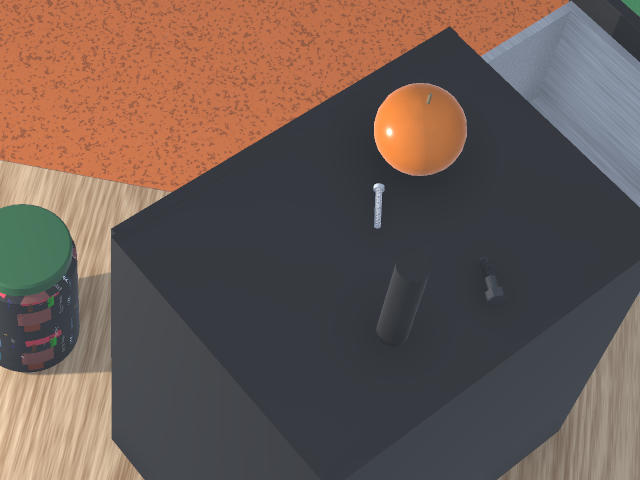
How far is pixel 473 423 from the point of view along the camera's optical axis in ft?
3.538

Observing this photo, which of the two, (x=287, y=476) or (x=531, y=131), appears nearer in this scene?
(x=287, y=476)

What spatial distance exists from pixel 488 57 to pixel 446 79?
8.3 centimetres

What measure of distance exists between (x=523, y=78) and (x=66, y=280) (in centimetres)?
42.2

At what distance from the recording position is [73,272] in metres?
1.230

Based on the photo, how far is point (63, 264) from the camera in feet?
3.971

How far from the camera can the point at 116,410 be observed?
123.2 cm

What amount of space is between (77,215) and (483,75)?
45.9 cm

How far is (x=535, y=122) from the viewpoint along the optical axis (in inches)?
43.94

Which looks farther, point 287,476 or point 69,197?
point 69,197

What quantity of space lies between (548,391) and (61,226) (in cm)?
41.8

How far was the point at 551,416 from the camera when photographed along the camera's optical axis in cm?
126.8

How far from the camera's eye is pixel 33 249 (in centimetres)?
121.4

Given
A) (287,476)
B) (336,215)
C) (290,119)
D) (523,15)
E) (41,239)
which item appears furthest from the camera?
(523,15)

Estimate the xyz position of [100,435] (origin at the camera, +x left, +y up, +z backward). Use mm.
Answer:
(190, -169, -1291)

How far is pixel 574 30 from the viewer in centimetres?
124.5

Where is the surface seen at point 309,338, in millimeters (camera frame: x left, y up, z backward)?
(7, -66, -994)
